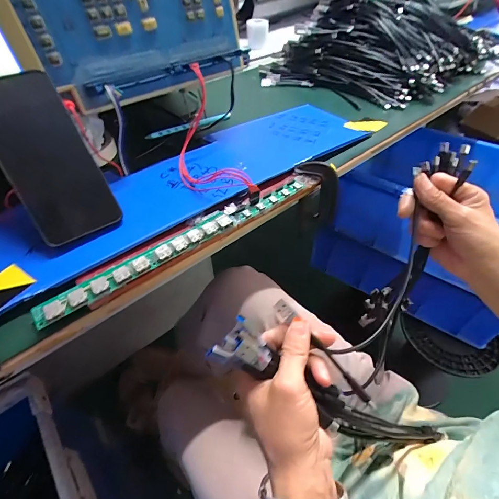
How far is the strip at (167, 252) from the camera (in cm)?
31.1
